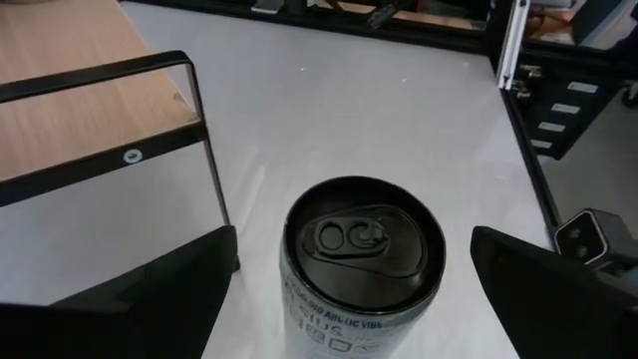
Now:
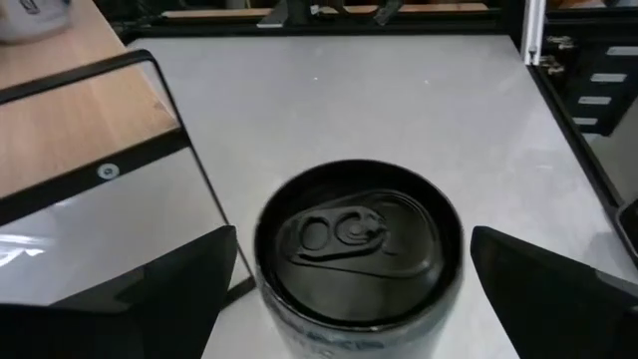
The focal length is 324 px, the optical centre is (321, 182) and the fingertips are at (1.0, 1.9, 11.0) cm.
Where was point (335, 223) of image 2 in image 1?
[348, 229]
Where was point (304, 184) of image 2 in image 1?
[320, 193]
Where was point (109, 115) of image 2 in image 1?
[129, 99]
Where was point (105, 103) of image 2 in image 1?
[123, 86]
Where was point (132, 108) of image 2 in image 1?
[151, 95]
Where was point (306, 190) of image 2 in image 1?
[322, 198]
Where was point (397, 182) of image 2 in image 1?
[396, 200]
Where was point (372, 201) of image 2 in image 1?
[377, 214]
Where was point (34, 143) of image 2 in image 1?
[59, 121]
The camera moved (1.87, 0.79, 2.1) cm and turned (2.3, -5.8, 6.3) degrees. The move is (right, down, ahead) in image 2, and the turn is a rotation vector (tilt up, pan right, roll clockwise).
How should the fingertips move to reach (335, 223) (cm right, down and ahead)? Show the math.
In image 1: (348, 229)
Lens distortion: small
Without the rotation = (348, 229) rotated by (-2.3, 5.8, -6.3) degrees = (388, 238)
Shift in x = 388 − 335 = 53 px
Pixels from centre = 388 − 321 = 67 px
Depth = (focal length × move right − pixels from centre × move ahead) ÷ shift = (324 × 1.87 − 67 × 2.1) ÷ 53 = (605.88 − 140.7) ÷ 53 = 465.18 ÷ 53 = 8.8 cm
Right of the camera = (x − centre x) × depth ÷ focal length = (335 − 321) × 8.8 ÷ 324 = 0.4 cm
Down from the camera = (y − centre y) × depth ÷ focal length = (223 − 182) × 8.8 ÷ 324 = 1.1 cm
From the fingertips = (right, down, depth) − fingertips = (0.4, 1.1, 8.8) − (1.0, 1.9, 11.0) = (-0.6, -0.8, -2.2) cm
Would closing now pinch that exact spot? maybe
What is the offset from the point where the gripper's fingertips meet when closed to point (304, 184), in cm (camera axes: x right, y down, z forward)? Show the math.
In image 1: (320, 193)
Lens distortion: small
Without the rotation = (320, 193) rotated by (-2.3, 5.8, -6.3) degrees = (355, 204)
Shift in x = 355 − 304 = 51 px
Pixels from centre = 355 − 321 = 34 px
Depth = (focal length × move right − pixels from centre × move ahead) ÷ shift = (324 × 1.87 − 34 × 2.1) ÷ 51 = (605.88 − 71.4) ÷ 51 = 534.48 ÷ 51 = 10.5 cm
Right of the camera = (x − centre x) × depth ÷ focal length = (304 − 321) × 10.5 ÷ 324 = -0.6 cm
Down from the camera = (y − centre y) × depth ÷ focal length = (184 − 182) × 10.5 ÷ 324 = 0.1 cm
From the fingertips = (right, down, depth) − fingertips = (-0.6, 0.1, 10.5) − (1.0, 1.9, 11.0) = (-1.6, -1.8, -0.5) cm
Would closing now pinch that exact spot? no
